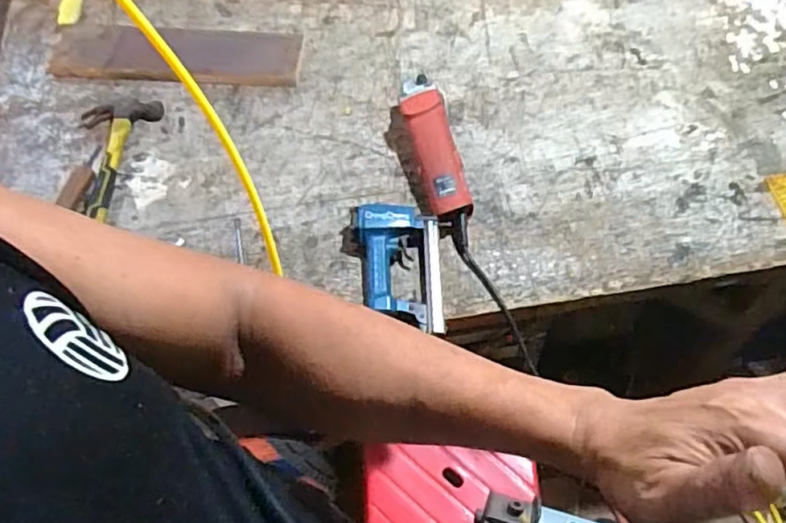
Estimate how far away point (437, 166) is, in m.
0.901
